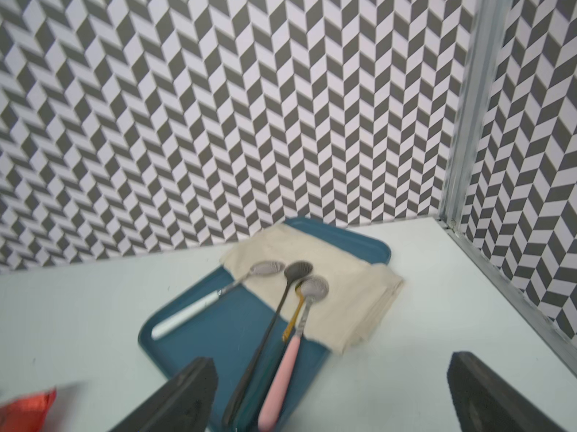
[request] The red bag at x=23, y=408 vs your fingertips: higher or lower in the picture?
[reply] lower
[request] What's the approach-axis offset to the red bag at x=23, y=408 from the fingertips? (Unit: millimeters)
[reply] 69 mm
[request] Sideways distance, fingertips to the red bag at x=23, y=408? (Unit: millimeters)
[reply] left: 273 mm
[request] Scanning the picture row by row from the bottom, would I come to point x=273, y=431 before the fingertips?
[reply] yes
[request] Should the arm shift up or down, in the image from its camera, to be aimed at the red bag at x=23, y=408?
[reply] down
